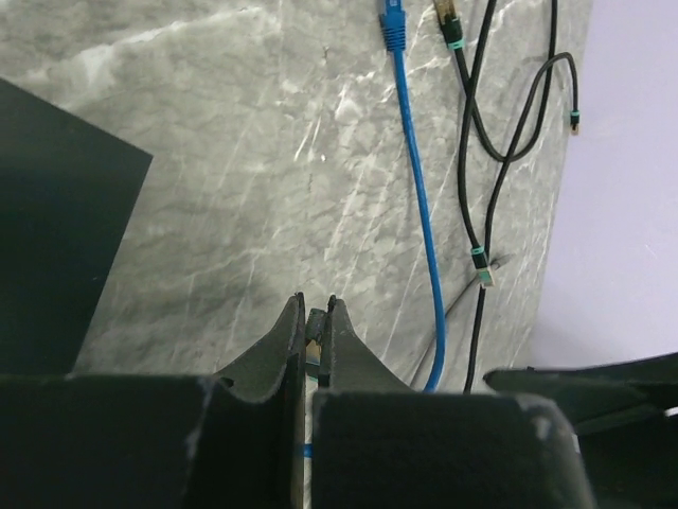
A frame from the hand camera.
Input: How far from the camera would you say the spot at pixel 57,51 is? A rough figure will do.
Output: 13cm
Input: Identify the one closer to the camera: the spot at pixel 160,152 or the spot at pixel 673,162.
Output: the spot at pixel 160,152
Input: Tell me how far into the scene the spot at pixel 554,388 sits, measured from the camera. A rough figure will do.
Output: 21cm
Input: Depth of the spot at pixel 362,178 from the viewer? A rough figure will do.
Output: 27cm
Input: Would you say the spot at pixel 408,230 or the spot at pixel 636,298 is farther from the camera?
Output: the spot at pixel 636,298
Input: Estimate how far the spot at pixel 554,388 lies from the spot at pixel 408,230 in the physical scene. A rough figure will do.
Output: 15cm
